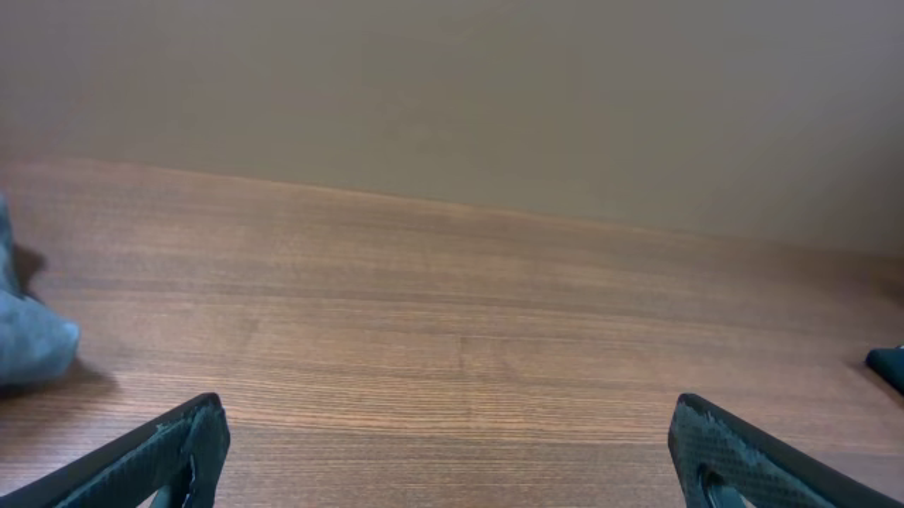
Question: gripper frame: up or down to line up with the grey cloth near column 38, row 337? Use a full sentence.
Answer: In the gripper's own frame, the vertical direction toward the grey cloth near column 38, row 337 is down.

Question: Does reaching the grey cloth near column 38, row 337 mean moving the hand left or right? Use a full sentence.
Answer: Aligning the TCP with the grey cloth near column 38, row 337 requires a shift to the left.

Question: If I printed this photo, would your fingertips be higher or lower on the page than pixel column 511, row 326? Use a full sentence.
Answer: The fingertips are lower in the photo.

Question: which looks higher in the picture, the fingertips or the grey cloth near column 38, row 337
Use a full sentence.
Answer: The grey cloth near column 38, row 337 is higher in the picture.

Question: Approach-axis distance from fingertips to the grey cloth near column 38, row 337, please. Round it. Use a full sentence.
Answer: The gripper's remaining advance to be level with the grey cloth near column 38, row 337 is 5 in.

